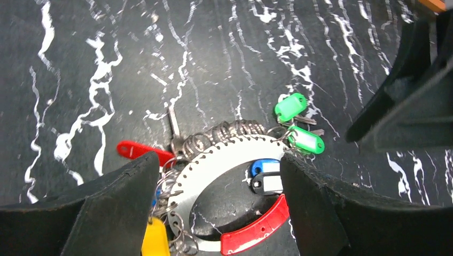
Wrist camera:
If pixel rows were numbered from the bottom of the photo upward, which of the red segment @ (240, 240) or the key @ (177, 142) would sit on a lower-numbered row?
1) the key 2) the red segment
=> 2
If the robot collected items in top-down order as shown in the photo, which of the red segment @ (240, 240) or the key @ (177, 142) would be collected later?
1) the key 2) the red segment
=> 2
